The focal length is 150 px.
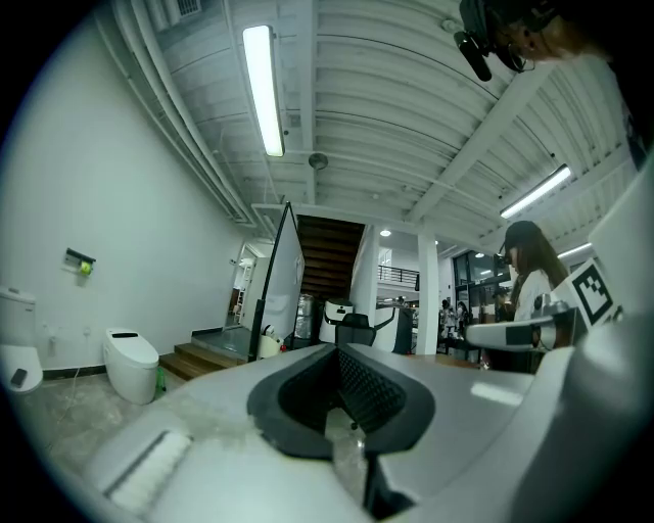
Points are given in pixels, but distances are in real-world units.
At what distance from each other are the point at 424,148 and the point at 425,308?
2.142m

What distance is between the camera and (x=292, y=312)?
1.525 meters

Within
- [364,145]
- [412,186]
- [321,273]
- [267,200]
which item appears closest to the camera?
[364,145]

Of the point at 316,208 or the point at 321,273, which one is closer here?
the point at 316,208

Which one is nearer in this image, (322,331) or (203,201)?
(203,201)

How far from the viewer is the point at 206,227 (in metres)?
2.133

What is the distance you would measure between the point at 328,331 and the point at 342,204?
2.232 meters

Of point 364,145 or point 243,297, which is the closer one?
point 364,145

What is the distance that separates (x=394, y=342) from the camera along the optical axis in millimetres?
2305

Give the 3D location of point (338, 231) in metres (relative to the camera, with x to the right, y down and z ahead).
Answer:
(0.191, -0.636, 3.002)

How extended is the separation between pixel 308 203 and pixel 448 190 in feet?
6.660

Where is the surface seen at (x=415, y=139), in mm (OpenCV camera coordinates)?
(913, -1318, 1247)

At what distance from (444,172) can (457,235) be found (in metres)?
1.492

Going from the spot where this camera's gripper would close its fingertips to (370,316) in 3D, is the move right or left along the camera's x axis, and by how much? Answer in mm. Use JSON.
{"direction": "right", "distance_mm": 602}

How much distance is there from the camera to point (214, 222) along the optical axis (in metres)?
2.281

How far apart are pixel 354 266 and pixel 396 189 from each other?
1933mm

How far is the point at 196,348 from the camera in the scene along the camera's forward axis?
67.65 inches

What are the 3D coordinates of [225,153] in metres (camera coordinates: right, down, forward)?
(-1.446, -1.536, 1.643)

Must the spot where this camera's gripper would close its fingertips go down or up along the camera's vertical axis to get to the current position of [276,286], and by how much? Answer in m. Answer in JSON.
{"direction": "down", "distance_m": 0.079}

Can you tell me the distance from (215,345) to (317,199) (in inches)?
112.76

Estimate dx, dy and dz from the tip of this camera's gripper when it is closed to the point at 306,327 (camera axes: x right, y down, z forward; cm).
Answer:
(-44.5, 116.2, 267.9)

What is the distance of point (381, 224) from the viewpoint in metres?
2.499

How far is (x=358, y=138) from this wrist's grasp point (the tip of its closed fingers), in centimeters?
193.8

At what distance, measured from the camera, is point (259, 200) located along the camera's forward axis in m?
2.644

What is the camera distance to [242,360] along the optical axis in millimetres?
1813

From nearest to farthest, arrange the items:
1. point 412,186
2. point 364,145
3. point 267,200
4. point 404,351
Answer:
point 364,145 < point 412,186 < point 404,351 < point 267,200

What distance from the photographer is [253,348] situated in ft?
2.006
